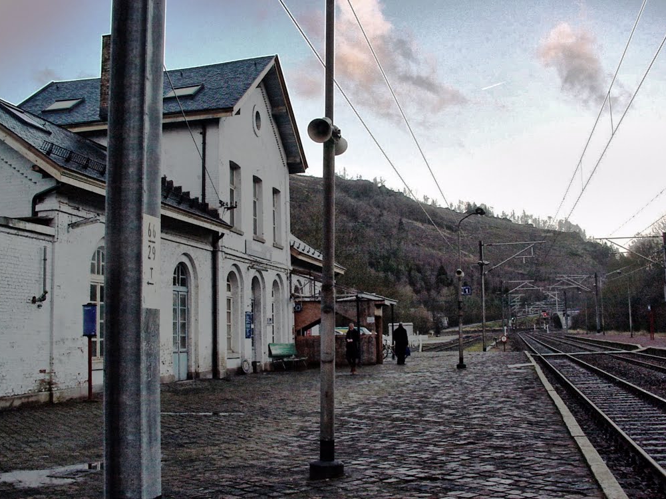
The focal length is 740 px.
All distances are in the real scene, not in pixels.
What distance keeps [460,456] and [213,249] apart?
49.9ft

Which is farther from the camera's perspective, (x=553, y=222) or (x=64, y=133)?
(x=553, y=222)

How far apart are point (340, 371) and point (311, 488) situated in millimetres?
18894

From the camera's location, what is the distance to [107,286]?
16.6 feet

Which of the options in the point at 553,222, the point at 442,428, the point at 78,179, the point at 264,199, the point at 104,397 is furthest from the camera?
the point at 553,222

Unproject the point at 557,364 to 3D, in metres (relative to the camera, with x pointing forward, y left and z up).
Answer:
(29.99, -9.11, -4.67)

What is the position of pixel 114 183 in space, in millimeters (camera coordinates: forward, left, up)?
(5161, 1529, 460)

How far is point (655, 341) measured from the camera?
46484 millimetres

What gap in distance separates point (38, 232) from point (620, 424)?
11.3m

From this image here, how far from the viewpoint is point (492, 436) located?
10.2 meters

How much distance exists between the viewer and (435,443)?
31.8 ft

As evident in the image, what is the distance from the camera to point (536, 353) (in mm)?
38587

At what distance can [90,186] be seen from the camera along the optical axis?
1542 centimetres

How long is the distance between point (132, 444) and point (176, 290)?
52.9 feet

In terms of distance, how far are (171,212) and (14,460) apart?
10.6 metres

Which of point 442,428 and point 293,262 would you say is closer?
point 442,428

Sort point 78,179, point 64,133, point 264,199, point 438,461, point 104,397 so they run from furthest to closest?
point 264,199
point 64,133
point 78,179
point 438,461
point 104,397

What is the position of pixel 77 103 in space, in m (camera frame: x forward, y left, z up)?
(26.25, 9.08, 5.18)

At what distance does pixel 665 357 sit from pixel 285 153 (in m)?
18.5

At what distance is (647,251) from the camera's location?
2697 inches

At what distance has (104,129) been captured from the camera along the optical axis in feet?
79.9

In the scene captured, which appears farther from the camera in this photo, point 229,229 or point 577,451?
point 229,229

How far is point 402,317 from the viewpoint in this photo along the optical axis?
7958 centimetres
